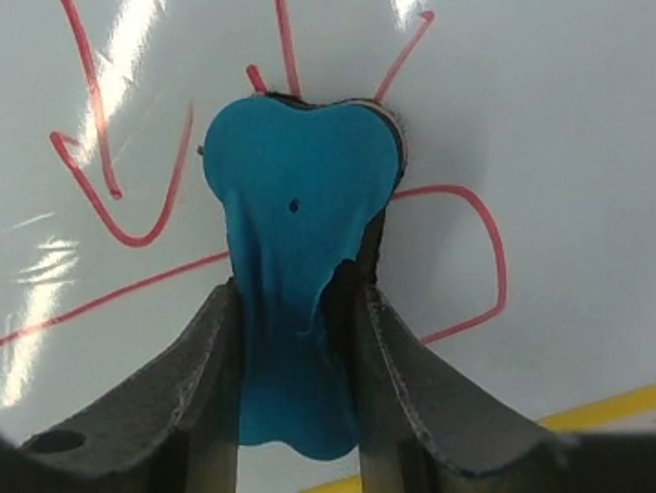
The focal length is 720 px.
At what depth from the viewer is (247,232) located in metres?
0.134

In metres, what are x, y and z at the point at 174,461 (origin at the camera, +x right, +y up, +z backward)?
(-0.015, -0.021, -0.070)

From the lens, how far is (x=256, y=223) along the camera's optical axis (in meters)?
0.134

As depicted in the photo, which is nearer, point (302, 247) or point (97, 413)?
point (97, 413)

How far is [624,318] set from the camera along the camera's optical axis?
192 millimetres

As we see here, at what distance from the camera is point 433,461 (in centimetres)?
6.6

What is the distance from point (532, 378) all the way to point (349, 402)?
0.241 ft

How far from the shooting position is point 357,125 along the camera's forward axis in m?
0.129

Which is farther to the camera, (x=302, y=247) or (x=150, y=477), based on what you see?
(x=302, y=247)

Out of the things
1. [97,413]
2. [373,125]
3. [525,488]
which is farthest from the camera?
[373,125]

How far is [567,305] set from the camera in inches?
7.71

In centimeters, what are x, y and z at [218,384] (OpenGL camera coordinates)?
(-1.5, -1.9, -10.1)

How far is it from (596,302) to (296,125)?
10.8cm

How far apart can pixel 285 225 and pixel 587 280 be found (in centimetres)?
10.1

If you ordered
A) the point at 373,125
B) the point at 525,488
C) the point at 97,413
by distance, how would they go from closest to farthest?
the point at 525,488
the point at 97,413
the point at 373,125

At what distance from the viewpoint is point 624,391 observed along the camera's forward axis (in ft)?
0.620

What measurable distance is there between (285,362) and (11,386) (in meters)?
0.091

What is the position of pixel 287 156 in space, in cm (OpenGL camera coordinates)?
(-0.7, 1.7, -13.0)

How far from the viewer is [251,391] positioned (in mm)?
144

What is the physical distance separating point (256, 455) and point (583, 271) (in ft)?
0.353

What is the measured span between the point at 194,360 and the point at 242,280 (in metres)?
0.034

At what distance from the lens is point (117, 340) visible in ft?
0.588
